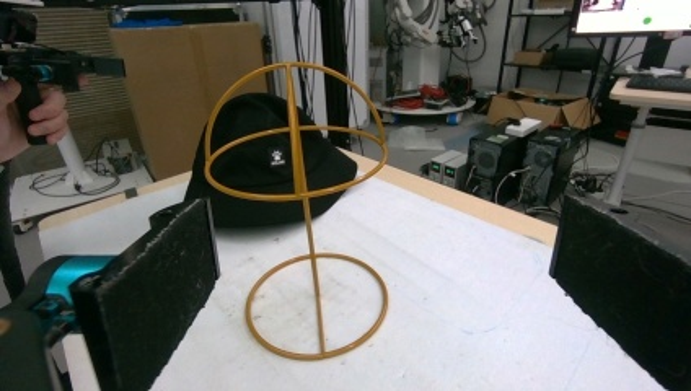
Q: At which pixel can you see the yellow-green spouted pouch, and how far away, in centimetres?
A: Can't see any yellow-green spouted pouch
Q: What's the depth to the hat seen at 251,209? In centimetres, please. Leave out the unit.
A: 51.4
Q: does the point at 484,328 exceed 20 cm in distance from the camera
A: Yes
